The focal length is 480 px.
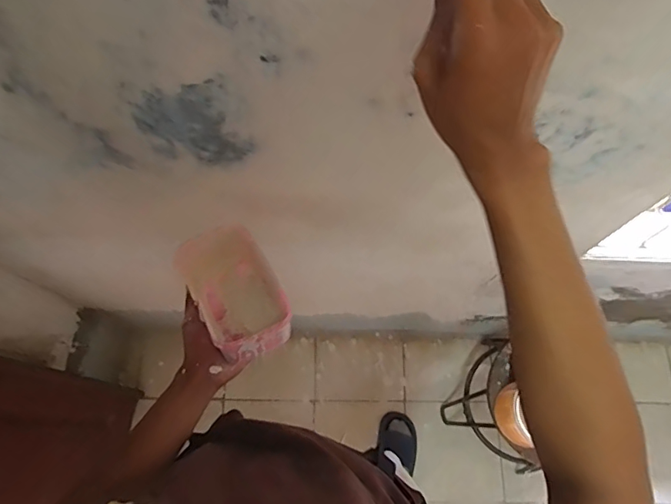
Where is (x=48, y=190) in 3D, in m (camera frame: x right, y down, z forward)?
(-0.467, -0.099, 0.784)

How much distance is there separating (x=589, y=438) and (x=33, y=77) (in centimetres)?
58.8

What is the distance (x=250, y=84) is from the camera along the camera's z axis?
500 mm

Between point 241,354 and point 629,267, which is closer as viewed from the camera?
point 241,354

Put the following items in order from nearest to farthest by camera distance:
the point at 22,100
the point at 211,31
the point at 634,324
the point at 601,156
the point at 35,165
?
the point at 211,31
the point at 22,100
the point at 601,156
the point at 35,165
the point at 634,324

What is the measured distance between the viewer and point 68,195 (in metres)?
0.812

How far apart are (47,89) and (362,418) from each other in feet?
4.384

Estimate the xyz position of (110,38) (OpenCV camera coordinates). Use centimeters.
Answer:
(-20.7, -19.6, 44.3)

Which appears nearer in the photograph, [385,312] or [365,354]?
[385,312]

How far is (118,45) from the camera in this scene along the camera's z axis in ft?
1.476

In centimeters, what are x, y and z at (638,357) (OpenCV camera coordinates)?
(104.1, 36.2, 166.3)

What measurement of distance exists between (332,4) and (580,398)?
0.352 meters

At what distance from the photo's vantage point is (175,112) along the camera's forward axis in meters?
0.541

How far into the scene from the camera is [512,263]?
1.094 feet

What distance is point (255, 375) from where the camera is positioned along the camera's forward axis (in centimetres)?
158.1

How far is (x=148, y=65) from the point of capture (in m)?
0.474

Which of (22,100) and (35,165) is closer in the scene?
(22,100)

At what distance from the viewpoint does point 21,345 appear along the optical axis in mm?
1101

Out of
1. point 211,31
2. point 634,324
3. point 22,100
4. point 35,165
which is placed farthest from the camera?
point 634,324

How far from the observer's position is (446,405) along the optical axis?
154.4cm

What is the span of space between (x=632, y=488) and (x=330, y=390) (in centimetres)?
131.1

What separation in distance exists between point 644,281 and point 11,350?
1424 mm

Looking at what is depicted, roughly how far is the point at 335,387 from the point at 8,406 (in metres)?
0.899
